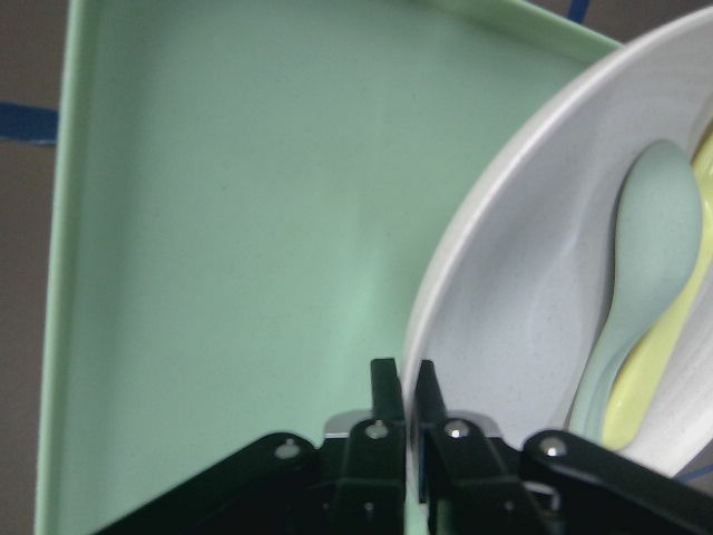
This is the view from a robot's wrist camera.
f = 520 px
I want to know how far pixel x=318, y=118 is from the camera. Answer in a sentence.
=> The camera sees pixel x=318, y=118 at a depth of 19.0 cm.
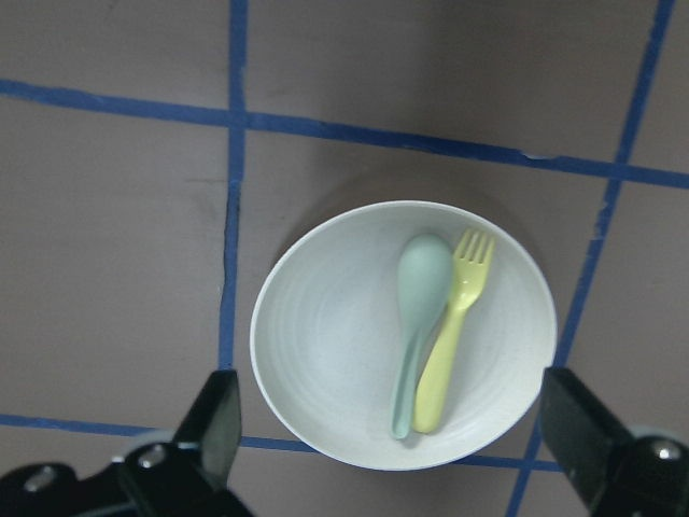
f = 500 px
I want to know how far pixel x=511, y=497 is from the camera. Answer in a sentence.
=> The camera sees pixel x=511, y=497 at a depth of 41.6 cm.
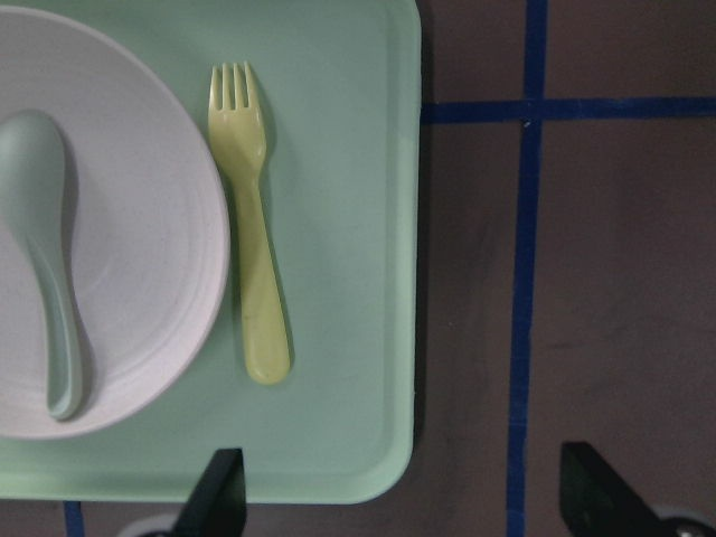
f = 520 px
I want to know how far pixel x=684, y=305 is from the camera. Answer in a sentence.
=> The camera sees pixel x=684, y=305 at a depth of 26.2 cm.
